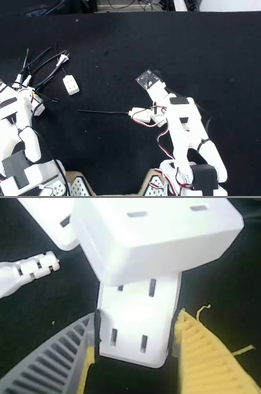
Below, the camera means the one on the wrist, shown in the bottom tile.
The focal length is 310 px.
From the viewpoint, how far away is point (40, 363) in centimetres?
10.1

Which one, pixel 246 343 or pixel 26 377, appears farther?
pixel 246 343

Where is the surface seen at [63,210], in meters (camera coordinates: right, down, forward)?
(-0.029, -0.036, 0.129)

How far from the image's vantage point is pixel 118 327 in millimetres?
137

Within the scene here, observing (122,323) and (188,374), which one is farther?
(122,323)

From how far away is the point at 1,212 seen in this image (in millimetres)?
159

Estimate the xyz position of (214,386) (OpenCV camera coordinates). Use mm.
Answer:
(24, 26, 91)

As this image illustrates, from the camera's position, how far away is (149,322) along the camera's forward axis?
0.14 m

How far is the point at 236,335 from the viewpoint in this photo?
16.9cm

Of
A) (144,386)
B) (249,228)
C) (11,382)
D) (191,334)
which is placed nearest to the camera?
(11,382)

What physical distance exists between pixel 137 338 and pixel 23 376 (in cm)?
5.5

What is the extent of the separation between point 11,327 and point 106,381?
6.1 cm

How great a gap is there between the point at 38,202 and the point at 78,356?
0.07 metres

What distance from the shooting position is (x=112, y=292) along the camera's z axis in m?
0.14

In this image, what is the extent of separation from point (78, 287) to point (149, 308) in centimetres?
5.2

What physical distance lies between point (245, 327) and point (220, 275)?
0.03 metres

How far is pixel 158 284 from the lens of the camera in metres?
0.13

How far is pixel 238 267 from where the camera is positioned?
0.16 m

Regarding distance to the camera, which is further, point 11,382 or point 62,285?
point 62,285

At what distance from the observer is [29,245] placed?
16.3 cm

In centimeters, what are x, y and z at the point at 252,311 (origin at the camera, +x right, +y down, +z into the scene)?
(6.6, 0.8, 16.6)

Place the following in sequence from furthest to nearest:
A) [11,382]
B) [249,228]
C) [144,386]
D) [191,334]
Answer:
[144,386] → [249,228] → [191,334] → [11,382]
